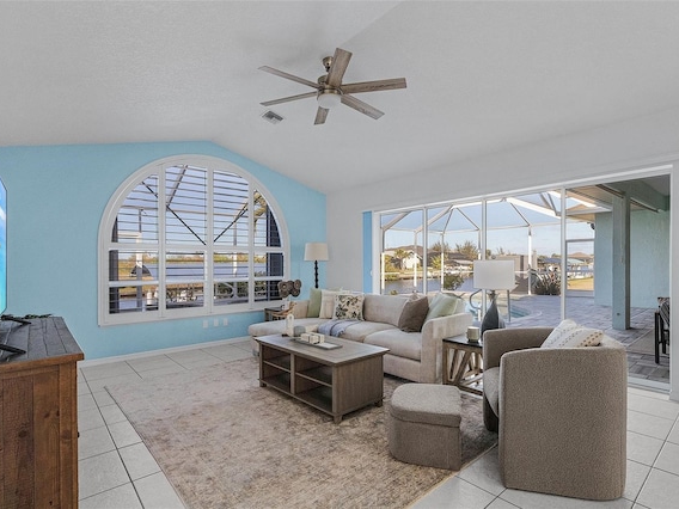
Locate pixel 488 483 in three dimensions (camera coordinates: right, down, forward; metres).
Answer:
(0.84, 1.29, 2.10)

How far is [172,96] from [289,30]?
1504 millimetres

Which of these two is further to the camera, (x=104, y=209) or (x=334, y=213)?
(x=334, y=213)

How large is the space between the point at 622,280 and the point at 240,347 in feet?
16.1

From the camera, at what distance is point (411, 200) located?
5.53 metres

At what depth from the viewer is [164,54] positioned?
9.38 ft

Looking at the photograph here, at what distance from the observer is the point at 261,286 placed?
20.4 ft

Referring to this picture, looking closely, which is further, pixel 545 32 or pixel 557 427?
pixel 545 32

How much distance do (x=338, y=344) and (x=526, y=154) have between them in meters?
3.02

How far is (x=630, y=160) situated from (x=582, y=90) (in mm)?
905

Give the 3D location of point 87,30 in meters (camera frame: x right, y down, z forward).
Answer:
(-1.58, -1.41, 2.39)

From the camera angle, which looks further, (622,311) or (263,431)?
(622,311)

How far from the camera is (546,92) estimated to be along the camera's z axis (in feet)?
10.7

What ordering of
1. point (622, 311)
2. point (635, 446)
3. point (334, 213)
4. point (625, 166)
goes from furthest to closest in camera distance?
point (334, 213), point (622, 311), point (625, 166), point (635, 446)

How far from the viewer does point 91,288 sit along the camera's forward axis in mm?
4708

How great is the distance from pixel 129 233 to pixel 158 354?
65.4 inches

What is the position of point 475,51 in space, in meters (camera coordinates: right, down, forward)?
(1.07, -1.59, 2.93)

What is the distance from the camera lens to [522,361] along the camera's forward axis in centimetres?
202

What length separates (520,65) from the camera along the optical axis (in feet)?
9.76

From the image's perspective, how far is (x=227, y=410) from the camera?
3.18 meters

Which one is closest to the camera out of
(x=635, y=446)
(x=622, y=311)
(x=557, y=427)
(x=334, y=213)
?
(x=557, y=427)

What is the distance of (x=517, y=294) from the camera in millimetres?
4690

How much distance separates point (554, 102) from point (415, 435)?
122 inches
